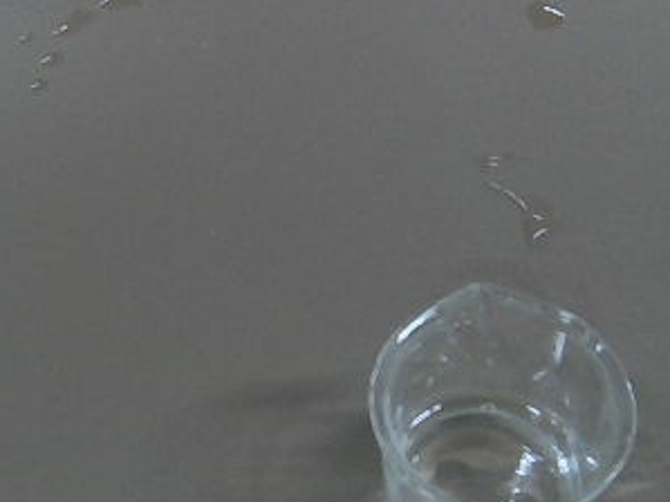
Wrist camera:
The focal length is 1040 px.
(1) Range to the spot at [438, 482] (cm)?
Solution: Roughly 26.1 cm.
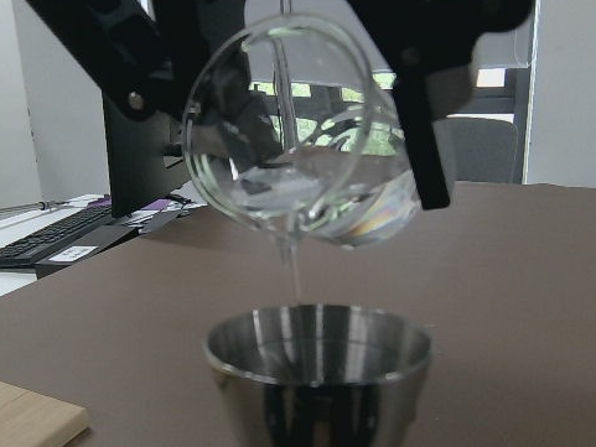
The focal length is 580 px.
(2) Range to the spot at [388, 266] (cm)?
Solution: Roughly 77.3 cm.
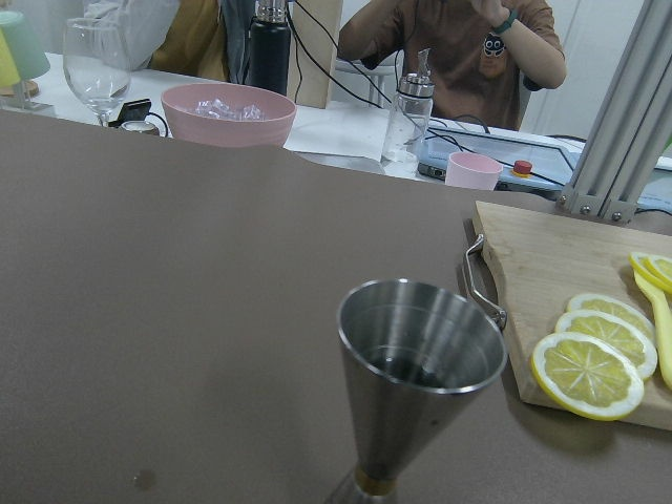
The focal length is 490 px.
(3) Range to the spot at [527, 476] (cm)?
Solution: Roughly 23.7 cm.
